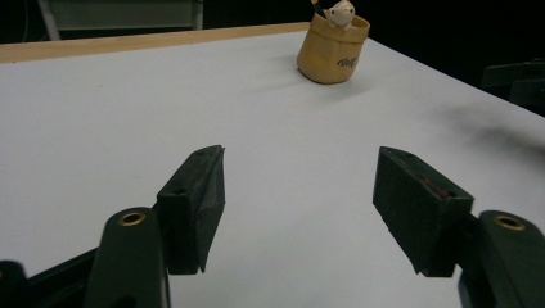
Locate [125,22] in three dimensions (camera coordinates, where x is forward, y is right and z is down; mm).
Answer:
(1468, -776, -698)

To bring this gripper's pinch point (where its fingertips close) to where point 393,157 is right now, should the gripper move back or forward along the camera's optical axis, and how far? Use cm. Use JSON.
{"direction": "back", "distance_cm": 2.0}

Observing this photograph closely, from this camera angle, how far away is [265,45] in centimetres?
45.8

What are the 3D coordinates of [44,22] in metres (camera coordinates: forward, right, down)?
(1.279, -1.051, -0.608)

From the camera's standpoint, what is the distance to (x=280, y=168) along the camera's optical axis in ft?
0.790

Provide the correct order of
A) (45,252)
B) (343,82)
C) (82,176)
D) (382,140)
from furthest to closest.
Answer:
(343,82) > (382,140) > (82,176) > (45,252)

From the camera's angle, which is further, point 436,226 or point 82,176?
point 82,176

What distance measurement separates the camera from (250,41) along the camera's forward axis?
1.506ft

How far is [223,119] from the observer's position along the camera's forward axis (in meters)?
0.279

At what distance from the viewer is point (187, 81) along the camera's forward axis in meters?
0.323

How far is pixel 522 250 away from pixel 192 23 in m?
1.849

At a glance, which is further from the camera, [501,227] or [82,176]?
[82,176]

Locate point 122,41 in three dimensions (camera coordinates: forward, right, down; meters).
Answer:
(0.410, -0.221, -0.166)

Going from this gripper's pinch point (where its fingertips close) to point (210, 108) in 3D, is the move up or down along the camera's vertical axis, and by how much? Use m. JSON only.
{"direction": "up", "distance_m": 0.054}

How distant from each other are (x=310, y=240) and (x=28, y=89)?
0.947 feet

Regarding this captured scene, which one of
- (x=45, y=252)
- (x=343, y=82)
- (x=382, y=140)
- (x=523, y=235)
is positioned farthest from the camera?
(x=343, y=82)

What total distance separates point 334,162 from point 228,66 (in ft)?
0.677

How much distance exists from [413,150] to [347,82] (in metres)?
0.150

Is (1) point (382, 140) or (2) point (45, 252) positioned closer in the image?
(2) point (45, 252)

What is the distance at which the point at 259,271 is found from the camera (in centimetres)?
16.8

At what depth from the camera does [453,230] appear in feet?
0.232

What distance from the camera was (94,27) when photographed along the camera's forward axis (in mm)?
1404

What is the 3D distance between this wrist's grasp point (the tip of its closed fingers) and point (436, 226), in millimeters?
54

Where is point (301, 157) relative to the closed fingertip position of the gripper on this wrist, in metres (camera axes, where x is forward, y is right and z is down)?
(0.146, 0.017, -0.003)

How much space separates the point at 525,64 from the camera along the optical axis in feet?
1.023

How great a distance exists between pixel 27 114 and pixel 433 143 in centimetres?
40.4

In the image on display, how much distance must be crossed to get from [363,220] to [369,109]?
0.604ft
